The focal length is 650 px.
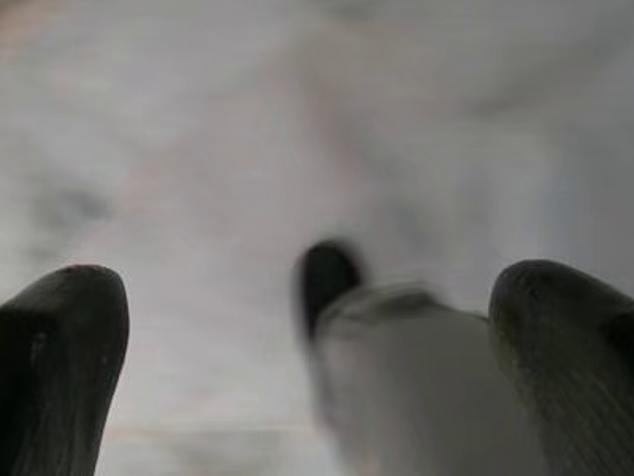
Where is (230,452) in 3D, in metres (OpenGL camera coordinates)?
(-0.090, -0.222, -0.660)

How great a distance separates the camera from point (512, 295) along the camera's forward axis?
10.0 centimetres

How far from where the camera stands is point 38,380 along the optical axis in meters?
0.063

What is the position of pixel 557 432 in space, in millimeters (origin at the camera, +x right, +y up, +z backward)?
(33, -27, -91)

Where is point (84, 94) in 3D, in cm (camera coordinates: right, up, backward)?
(-25.7, 15.9, -69.6)

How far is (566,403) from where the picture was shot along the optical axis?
0.275 feet

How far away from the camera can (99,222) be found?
2.213ft

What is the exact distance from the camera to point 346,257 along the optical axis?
0.655 metres

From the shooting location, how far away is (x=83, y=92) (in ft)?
2.284

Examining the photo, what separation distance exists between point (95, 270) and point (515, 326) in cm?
6.3

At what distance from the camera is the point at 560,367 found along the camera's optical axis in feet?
0.274

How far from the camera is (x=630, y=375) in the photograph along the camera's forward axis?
0.230 feet

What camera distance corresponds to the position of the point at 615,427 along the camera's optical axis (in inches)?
2.83
